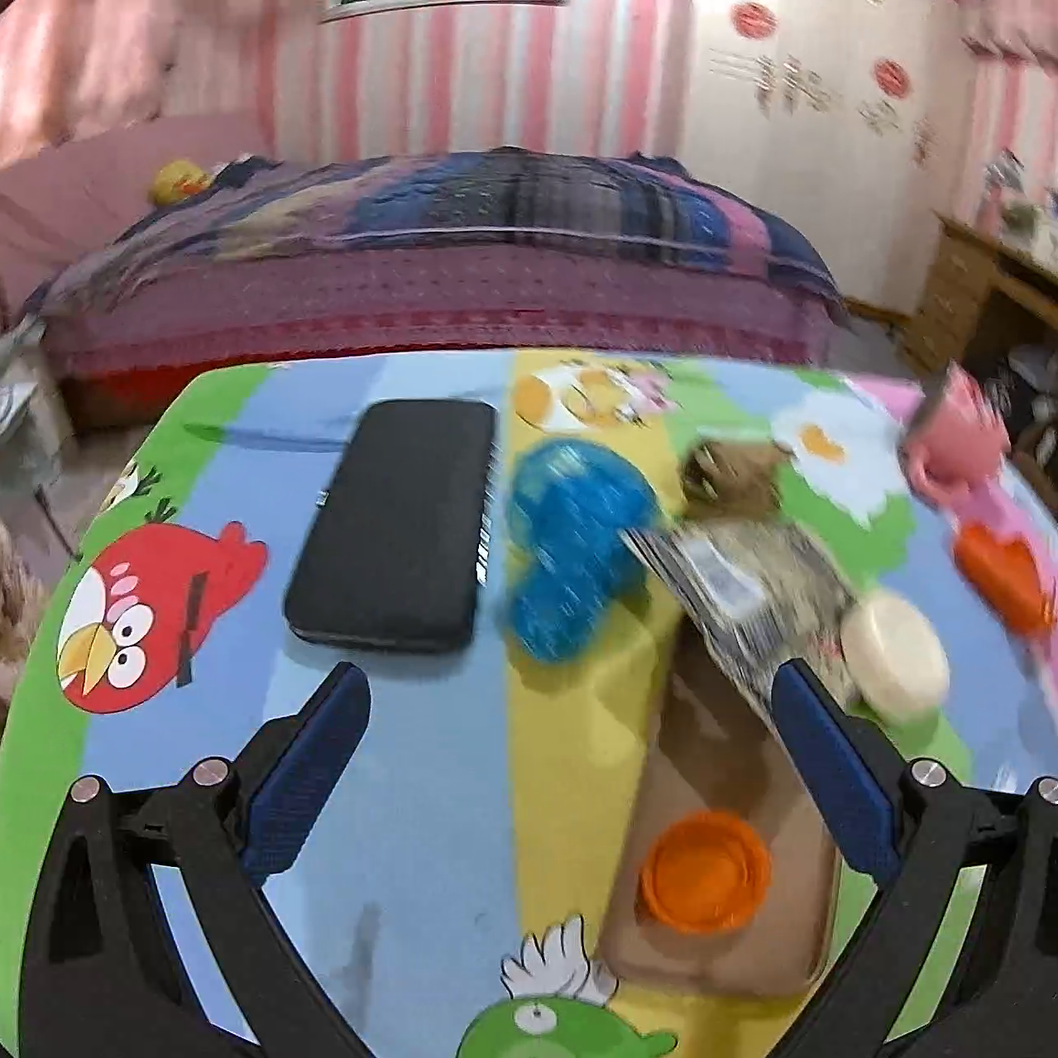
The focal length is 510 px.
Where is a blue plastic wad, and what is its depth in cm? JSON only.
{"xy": [576, 550], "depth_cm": 18.8}
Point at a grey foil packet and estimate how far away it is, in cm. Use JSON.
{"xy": [749, 596], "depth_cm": 17.5}
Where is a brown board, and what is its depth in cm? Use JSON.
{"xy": [720, 752], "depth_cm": 16.5}
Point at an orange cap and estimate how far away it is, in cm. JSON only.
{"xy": [704, 868], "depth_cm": 12.4}
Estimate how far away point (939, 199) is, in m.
1.75
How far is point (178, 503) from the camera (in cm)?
23.3
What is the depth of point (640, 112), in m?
2.07
